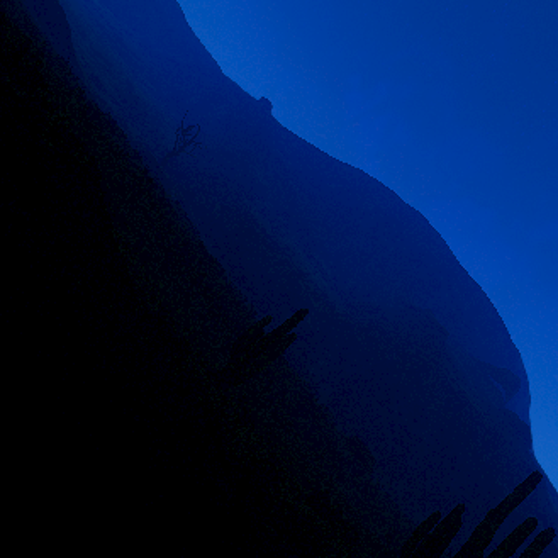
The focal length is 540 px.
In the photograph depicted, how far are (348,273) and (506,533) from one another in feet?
129

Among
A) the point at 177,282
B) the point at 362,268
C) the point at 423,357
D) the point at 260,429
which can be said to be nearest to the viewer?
the point at 260,429

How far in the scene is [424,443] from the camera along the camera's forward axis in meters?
47.9

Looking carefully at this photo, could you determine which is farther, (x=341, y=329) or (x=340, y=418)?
(x=341, y=329)

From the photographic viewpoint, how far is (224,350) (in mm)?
25605

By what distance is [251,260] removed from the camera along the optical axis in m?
54.2

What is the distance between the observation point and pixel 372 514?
2750 cm

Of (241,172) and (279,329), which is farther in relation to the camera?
(241,172)

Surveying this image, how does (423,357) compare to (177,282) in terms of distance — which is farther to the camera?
(423,357)

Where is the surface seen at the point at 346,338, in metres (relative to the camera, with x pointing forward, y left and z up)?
(56.21, -6.98, -6.19)

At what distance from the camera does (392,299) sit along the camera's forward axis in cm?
7277

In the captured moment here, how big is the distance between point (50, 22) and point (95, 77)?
43.8 ft

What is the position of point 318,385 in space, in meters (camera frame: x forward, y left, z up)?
(45.43, -3.26, -9.01)

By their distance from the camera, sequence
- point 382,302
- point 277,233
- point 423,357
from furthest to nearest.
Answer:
point 382,302 → point 277,233 → point 423,357

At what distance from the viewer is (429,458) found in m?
46.9

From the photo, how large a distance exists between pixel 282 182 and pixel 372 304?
2354 cm

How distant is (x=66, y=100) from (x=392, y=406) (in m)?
39.3

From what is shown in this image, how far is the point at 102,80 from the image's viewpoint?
201 feet

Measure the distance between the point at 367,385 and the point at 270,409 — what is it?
85.9 feet

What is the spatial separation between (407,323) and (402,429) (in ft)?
64.7

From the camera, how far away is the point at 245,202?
64.4 metres

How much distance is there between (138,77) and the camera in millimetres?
79006

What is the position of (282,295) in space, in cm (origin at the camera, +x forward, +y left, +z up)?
(5373, -32, -173)
